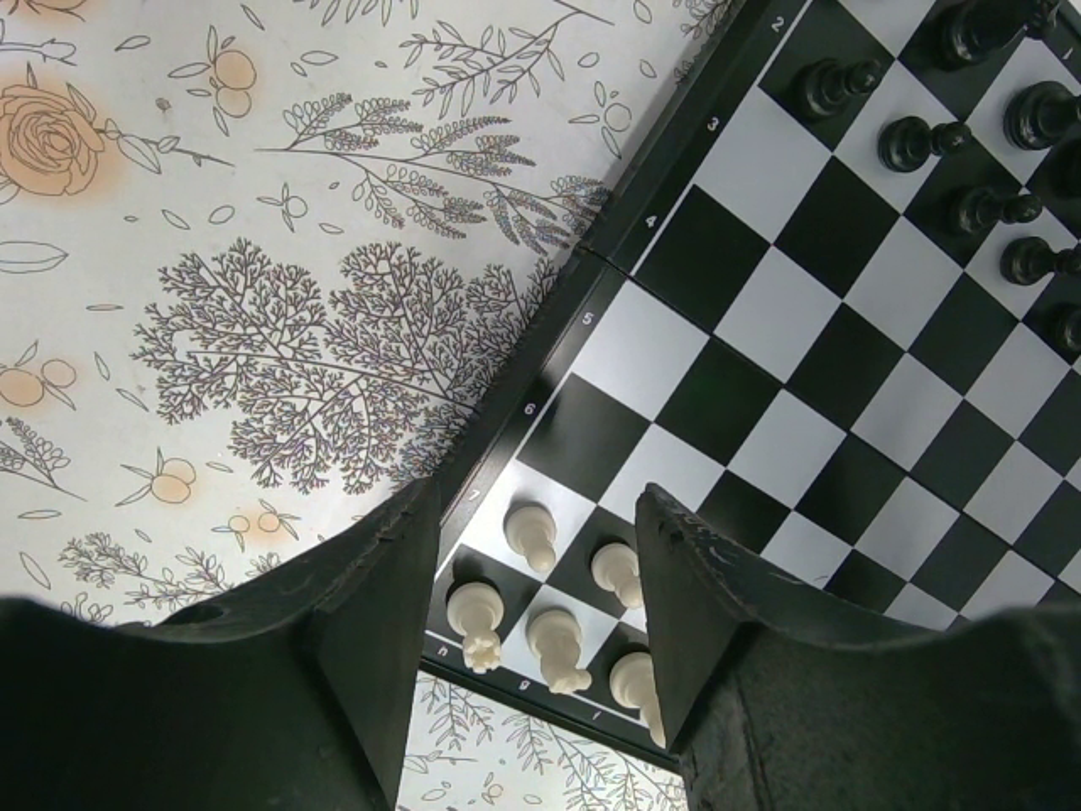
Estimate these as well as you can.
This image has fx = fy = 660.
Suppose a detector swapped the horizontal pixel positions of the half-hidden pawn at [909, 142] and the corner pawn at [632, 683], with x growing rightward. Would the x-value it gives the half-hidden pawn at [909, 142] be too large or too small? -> Too small.
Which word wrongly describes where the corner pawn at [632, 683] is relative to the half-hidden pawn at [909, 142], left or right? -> Right.
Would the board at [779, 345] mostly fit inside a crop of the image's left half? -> No.
